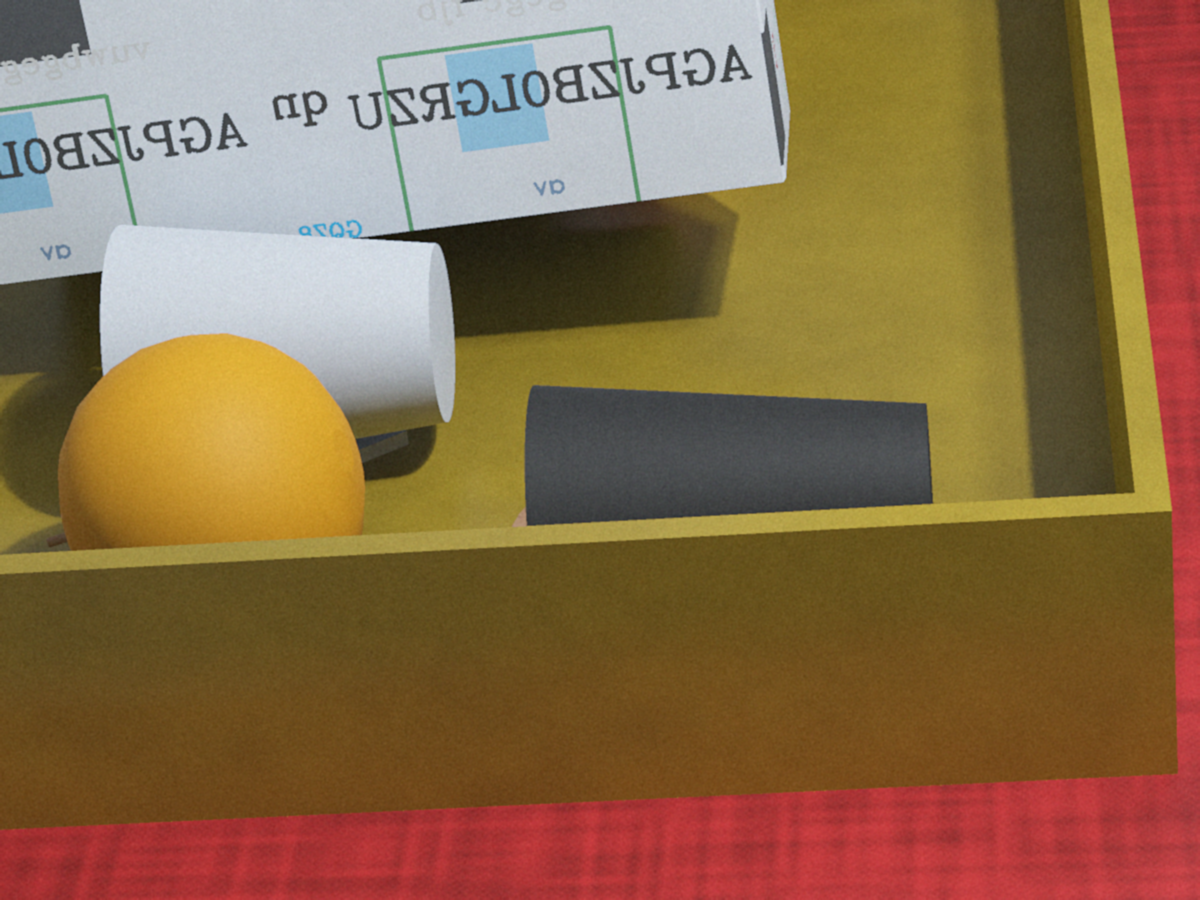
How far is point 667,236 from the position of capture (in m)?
1.129

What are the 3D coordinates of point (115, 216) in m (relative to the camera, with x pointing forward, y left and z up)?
(1.055, 0.131, 0.063)

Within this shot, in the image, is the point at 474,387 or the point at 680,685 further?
the point at 474,387

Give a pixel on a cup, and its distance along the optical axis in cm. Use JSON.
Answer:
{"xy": [297, 308], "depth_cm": 100.6}

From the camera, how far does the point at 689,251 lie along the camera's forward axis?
3.677 ft

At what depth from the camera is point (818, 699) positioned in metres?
0.902

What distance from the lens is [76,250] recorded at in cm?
106.0

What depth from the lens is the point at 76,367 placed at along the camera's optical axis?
3.615 ft

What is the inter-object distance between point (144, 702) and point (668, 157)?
0.224 meters

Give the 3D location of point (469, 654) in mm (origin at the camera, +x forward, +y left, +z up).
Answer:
(899, 30, -47)

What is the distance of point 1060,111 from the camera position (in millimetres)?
1166

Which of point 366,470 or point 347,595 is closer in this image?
point 347,595

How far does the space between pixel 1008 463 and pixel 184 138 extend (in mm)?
236

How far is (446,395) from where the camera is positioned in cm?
103.1

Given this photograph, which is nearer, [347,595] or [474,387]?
[347,595]

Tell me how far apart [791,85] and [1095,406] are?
204 mm

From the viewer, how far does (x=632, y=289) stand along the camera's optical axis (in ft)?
3.630

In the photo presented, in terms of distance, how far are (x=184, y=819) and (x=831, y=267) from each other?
0.278 metres
